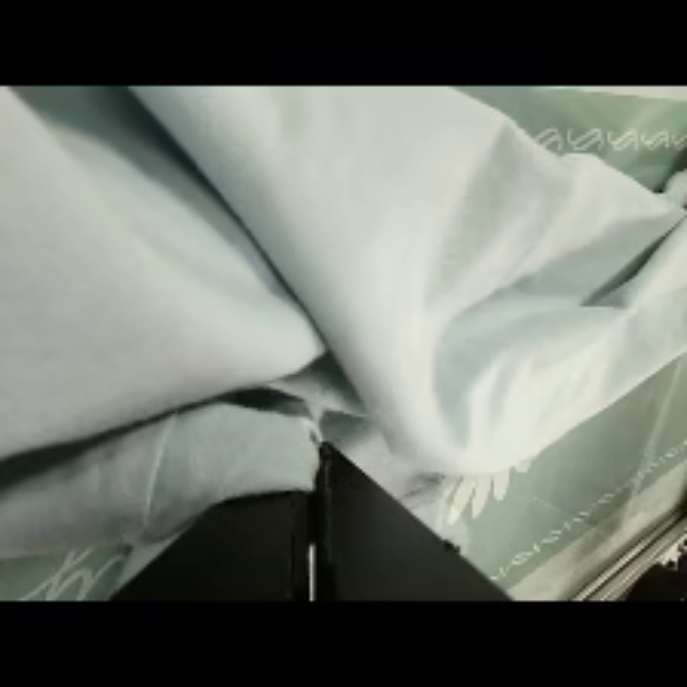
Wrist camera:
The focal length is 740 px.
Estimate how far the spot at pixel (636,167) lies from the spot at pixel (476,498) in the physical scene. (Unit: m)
0.175
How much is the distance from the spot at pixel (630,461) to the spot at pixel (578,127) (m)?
0.257
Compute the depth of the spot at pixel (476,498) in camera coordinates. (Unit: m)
0.351
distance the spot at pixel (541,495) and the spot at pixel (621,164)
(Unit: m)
0.177
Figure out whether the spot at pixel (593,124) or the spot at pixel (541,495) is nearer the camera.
spot at pixel (593,124)
